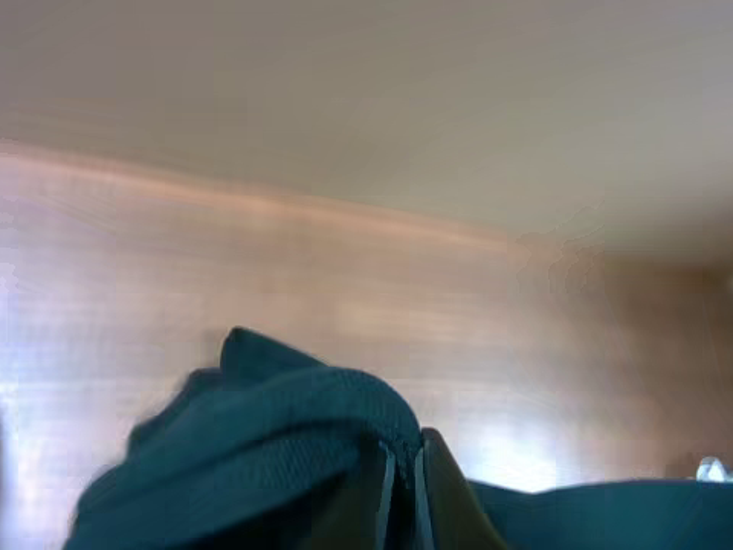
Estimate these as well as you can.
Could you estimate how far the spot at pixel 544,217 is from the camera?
72.9 centimetres
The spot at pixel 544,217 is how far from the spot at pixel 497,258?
9.4 centimetres
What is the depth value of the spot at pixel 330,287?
63.9 centimetres
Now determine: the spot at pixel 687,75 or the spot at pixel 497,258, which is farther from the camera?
the spot at pixel 497,258
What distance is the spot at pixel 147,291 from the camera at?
56.6 centimetres
